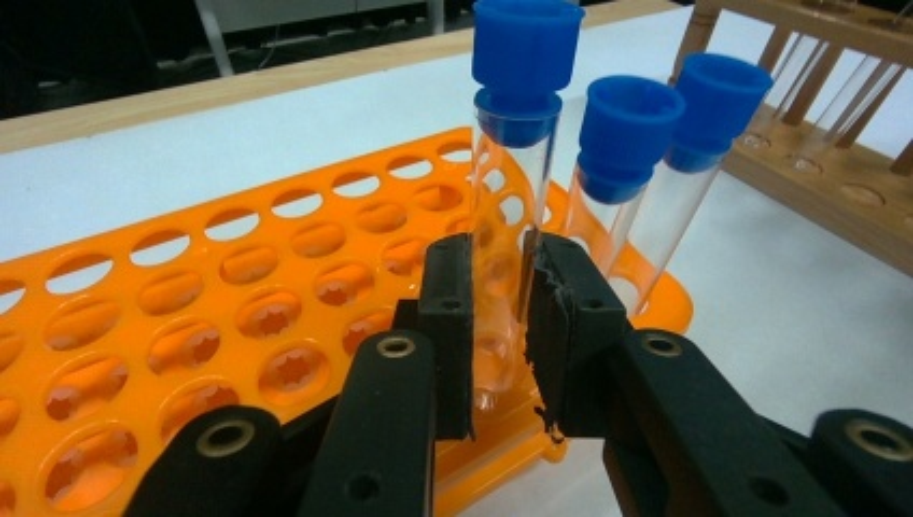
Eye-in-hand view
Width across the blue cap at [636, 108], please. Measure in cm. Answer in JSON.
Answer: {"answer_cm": 1.5}
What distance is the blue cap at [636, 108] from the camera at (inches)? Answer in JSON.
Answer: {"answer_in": 3.1}
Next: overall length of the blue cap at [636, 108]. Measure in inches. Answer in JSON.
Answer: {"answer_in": 0.9}
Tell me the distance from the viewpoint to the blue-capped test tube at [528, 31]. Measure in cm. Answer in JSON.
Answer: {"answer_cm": 5.6}
